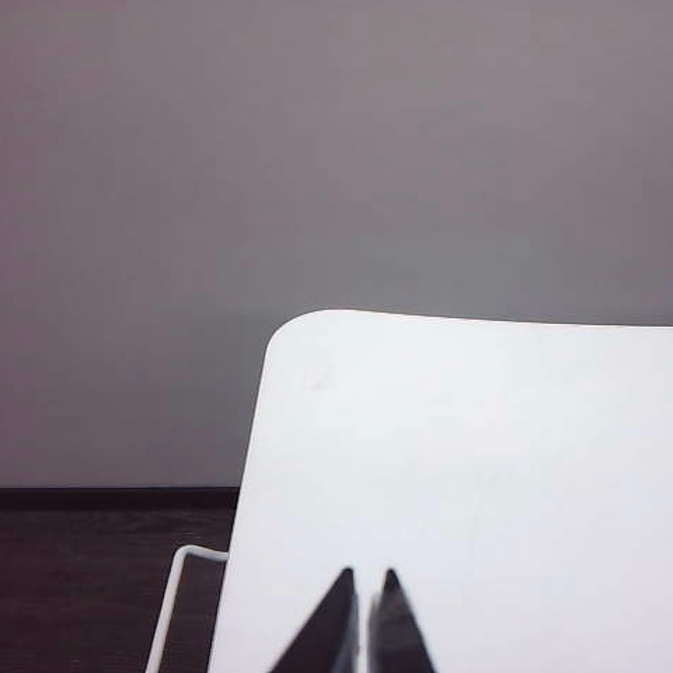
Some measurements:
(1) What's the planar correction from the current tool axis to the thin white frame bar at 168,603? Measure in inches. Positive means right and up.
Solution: (-5.0, -7.9)
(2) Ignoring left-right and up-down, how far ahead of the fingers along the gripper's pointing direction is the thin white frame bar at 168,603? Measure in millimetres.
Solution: 157
